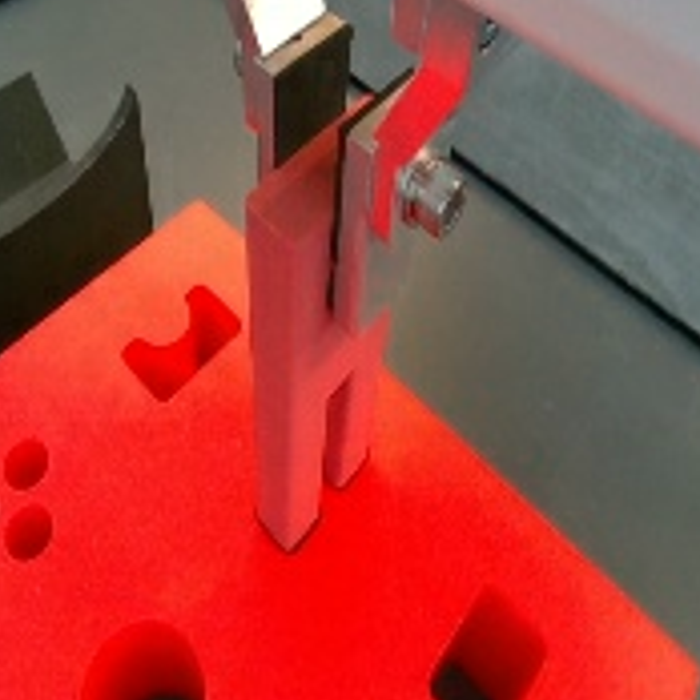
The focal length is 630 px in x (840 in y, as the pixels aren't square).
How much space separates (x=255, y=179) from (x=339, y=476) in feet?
0.64

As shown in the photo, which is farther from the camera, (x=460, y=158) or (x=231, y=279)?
(x=460, y=158)

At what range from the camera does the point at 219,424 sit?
0.717 ft

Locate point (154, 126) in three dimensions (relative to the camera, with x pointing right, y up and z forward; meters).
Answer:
(-0.119, 0.102, 0.378)

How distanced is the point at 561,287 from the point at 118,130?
0.759ft

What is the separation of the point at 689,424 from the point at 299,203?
0.834 feet

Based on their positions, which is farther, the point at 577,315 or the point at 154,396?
the point at 577,315

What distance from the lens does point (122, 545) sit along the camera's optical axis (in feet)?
0.63

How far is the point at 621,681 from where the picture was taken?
191 millimetres

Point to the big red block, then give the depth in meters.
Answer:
(30, 673), 0.168 meters

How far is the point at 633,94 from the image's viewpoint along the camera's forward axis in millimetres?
69

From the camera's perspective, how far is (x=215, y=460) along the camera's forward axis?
211 millimetres

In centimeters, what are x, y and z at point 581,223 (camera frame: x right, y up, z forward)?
(12.6, 5.2, 36.0)

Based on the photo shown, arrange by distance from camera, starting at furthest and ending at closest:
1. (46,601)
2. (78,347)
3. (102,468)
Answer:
1. (78,347)
2. (102,468)
3. (46,601)

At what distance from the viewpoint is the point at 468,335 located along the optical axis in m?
0.32

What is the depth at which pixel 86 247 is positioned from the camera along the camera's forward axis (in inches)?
10.93

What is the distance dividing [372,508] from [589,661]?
0.07 meters

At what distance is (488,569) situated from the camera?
20.4 cm
